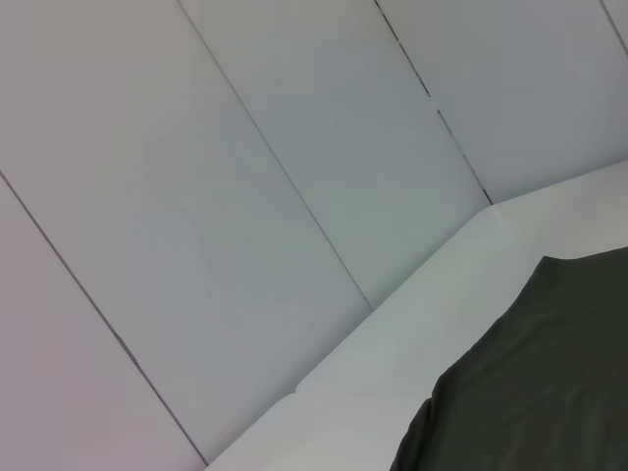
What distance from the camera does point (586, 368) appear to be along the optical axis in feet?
1.74

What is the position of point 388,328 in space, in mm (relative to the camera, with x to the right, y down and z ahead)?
(107, 140, 925)

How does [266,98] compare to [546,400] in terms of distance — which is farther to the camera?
[266,98]

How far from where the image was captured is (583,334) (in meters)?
0.58

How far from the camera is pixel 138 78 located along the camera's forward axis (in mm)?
892

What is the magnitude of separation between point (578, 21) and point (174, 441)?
2.852ft

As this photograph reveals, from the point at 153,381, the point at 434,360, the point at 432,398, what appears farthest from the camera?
the point at 153,381

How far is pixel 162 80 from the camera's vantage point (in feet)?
2.99

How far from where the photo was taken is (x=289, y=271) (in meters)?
0.98

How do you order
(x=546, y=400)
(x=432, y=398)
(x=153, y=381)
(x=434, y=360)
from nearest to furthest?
(x=546, y=400)
(x=432, y=398)
(x=434, y=360)
(x=153, y=381)

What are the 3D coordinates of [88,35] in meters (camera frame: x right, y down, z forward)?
(-0.331, -0.290, 0.862)

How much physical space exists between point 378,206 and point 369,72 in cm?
25.9

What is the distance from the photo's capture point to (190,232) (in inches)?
35.60

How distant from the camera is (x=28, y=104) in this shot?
2.653ft

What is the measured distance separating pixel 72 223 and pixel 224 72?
343 mm

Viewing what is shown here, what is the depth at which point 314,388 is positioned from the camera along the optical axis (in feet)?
2.87

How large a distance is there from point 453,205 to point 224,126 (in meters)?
0.50

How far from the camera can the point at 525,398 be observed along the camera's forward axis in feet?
1.78

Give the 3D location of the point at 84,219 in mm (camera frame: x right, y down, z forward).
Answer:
(-325, -26, 828)

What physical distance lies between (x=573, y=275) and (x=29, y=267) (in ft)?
2.24

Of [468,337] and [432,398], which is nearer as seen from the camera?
[432,398]

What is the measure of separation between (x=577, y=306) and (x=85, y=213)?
63.7 centimetres

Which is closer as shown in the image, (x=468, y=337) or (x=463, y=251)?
(x=468, y=337)
